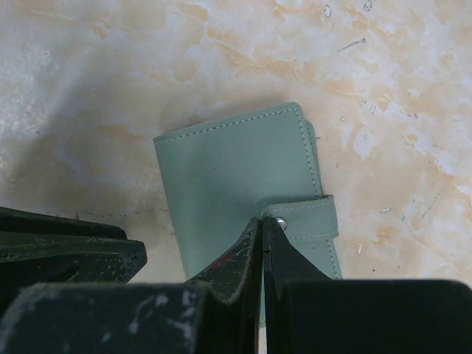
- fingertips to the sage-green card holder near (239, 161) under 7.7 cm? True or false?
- true
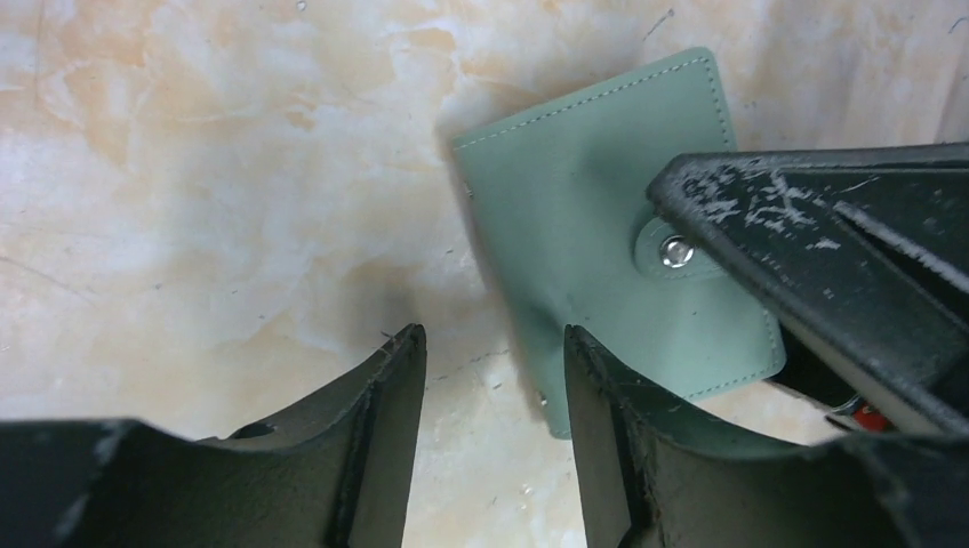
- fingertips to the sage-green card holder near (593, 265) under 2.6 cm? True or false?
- false
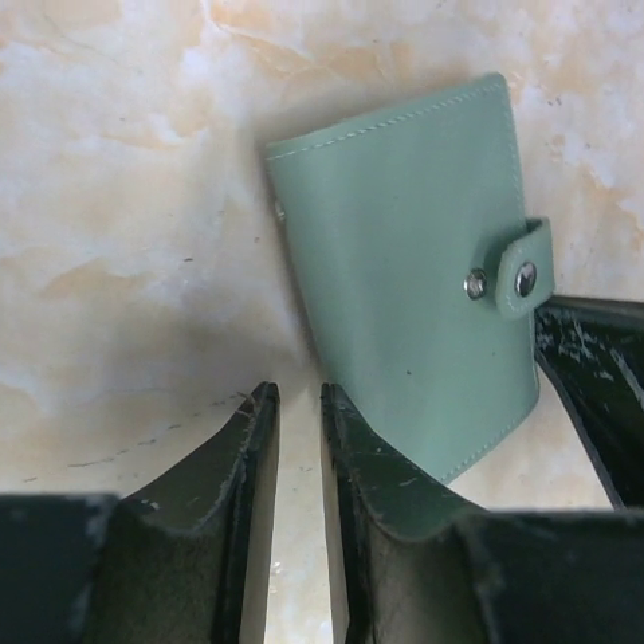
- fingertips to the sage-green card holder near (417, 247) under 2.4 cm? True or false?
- false
